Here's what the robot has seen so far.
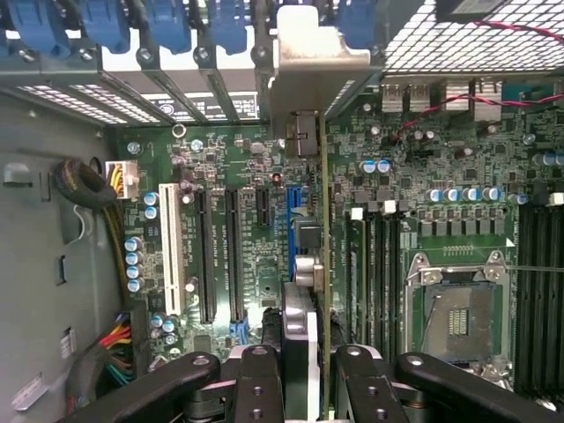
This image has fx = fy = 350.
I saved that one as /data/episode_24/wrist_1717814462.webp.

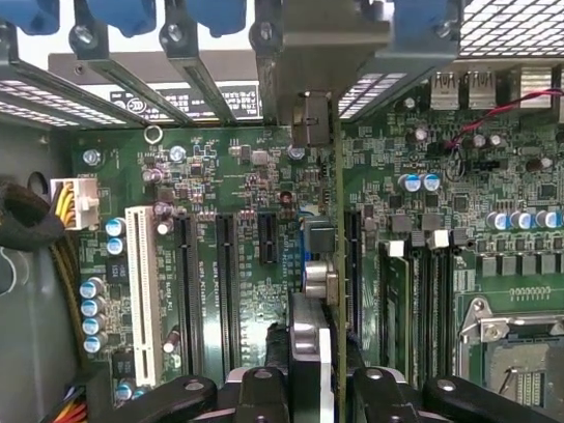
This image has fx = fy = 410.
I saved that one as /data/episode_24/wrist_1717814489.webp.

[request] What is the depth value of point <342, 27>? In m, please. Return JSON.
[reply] {"estimate_m": 0.088}
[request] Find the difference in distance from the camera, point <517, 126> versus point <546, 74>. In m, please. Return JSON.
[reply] {"estimate_m": 0.029}
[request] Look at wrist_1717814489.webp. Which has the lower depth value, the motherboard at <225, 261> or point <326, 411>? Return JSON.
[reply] {"estimate": "point <326, 411>"}
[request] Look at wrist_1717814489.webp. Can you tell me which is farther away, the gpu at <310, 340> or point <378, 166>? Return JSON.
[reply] {"estimate": "point <378, 166>"}
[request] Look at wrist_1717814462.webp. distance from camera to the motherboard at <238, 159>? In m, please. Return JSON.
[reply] {"estimate_m": 0.233}
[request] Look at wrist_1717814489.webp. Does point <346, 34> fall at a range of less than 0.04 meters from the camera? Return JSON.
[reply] {"estimate": false}
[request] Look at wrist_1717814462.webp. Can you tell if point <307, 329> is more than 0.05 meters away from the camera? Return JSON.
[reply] {"estimate": true}
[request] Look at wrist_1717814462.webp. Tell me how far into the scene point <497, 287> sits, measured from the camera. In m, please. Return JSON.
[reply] {"estimate_m": 0.245}
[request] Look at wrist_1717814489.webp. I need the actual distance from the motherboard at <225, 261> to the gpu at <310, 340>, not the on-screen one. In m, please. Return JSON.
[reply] {"estimate_m": 0.097}
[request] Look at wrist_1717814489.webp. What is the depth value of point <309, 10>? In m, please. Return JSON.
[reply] {"estimate_m": 0.087}
